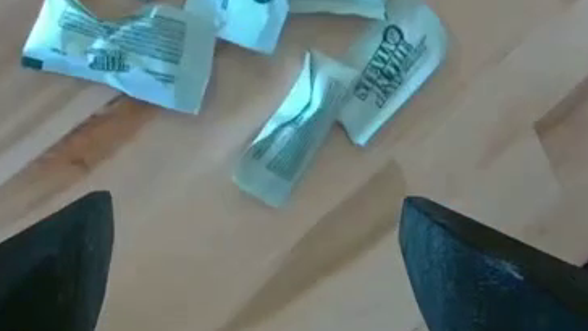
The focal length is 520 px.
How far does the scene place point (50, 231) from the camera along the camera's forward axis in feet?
0.265

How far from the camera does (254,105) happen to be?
7.79 inches

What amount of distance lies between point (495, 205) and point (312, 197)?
102 mm

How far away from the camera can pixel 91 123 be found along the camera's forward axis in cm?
17.2

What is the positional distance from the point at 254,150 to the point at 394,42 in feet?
0.241

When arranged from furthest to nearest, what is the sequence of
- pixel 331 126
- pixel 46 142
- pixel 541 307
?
pixel 331 126, pixel 46 142, pixel 541 307

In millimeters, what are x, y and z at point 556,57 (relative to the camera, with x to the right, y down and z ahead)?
(123, -52, 265)

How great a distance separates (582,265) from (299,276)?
6.98 inches

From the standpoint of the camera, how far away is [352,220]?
0.768ft

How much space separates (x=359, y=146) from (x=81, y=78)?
0.380 feet

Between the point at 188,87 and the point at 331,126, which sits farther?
the point at 331,126

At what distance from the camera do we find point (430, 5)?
22.4 centimetres

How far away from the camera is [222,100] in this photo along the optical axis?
0.191m

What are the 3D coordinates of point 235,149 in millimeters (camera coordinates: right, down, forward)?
(-23, -6, 199)

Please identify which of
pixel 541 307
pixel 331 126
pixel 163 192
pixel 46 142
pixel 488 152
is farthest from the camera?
pixel 488 152

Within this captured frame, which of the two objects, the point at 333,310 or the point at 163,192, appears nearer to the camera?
the point at 163,192

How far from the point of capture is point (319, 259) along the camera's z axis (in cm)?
23.1

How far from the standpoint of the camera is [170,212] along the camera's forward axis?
194mm

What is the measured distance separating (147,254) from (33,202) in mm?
47

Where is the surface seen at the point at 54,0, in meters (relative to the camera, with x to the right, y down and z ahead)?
(-0.076, -0.052, 0.154)

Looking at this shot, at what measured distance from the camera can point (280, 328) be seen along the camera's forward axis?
0.759 ft

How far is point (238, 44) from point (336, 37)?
41mm

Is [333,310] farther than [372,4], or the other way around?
[333,310]
